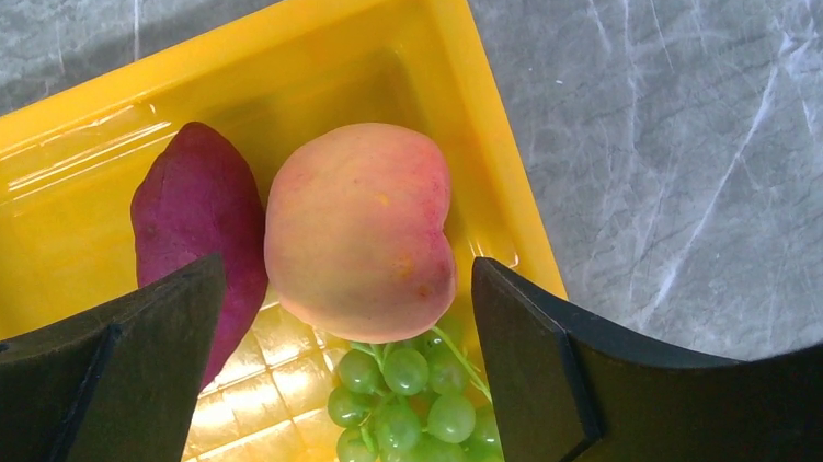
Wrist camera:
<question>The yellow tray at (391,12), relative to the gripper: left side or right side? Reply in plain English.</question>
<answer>It's right for the yellow tray.</answer>
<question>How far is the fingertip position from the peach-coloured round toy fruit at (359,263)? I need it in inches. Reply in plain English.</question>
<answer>Roughly 0.3 inches.</answer>
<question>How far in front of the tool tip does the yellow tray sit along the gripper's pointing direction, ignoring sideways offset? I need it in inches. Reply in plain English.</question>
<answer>Approx. 2.8 inches.</answer>
